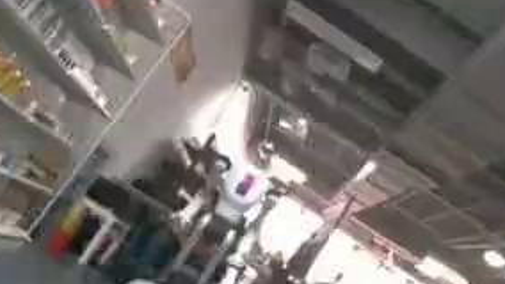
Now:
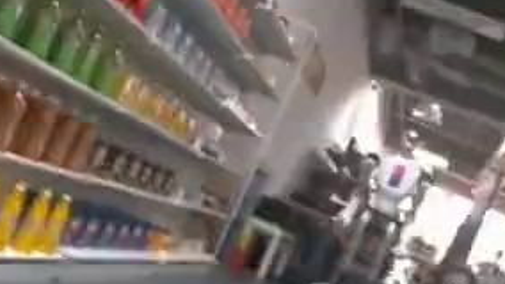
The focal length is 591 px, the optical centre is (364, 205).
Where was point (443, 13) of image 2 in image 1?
[326, 33]
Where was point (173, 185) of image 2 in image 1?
out of view
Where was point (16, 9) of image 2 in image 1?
out of view
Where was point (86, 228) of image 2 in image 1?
out of view
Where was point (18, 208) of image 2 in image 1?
out of view
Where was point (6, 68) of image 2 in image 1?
out of view
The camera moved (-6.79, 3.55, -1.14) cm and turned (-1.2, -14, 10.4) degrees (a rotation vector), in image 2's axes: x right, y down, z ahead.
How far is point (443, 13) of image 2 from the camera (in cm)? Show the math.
Match in image 1: (326, 33)
Lens distortion: small
With the camera's turn undone = (326, 33) rotated by (1.2, 14, -10.4) degrees = (439, 15)
Parallax in x = 439 − 443 = -4 px, too small to triangulate
Estimated depth ≈ 599.1 cm
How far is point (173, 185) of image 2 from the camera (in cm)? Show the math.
Match in image 1: out of view, so can't triangulate
Estimated depth ≈ 340.9 cm
